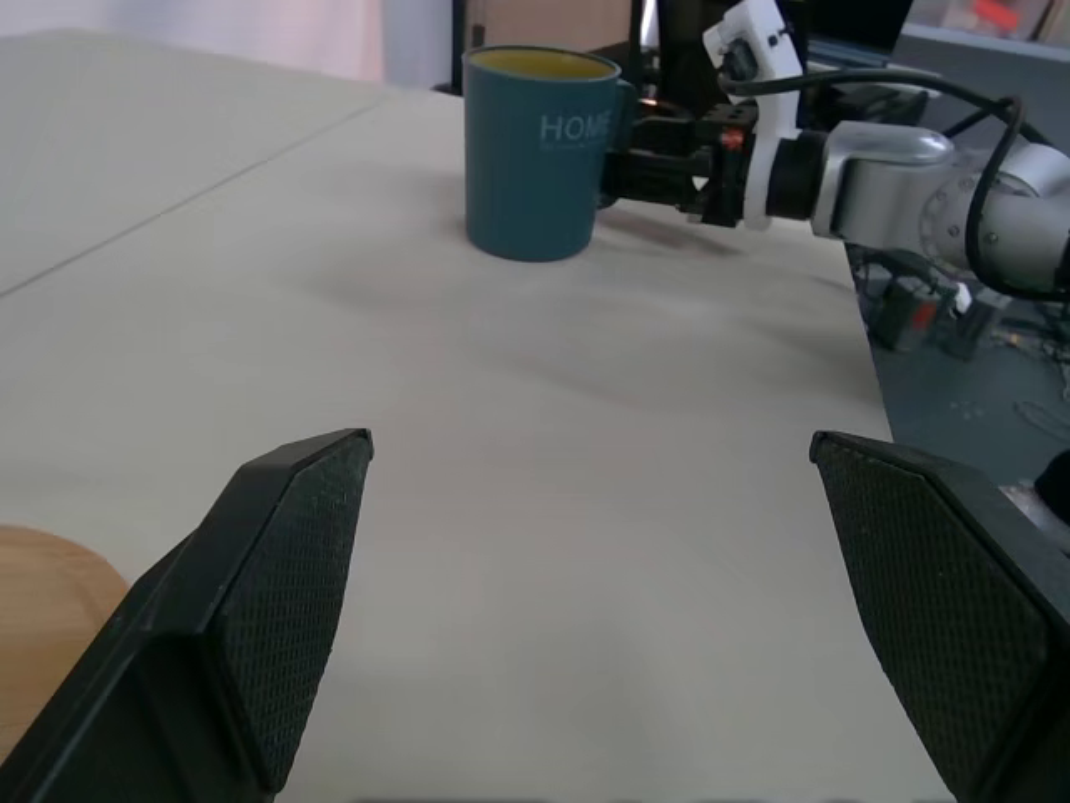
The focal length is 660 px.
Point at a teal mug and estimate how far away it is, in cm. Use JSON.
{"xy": [539, 151], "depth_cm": 32.2}
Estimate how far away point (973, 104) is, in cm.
33.6
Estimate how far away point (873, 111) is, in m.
0.398
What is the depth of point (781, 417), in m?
0.274
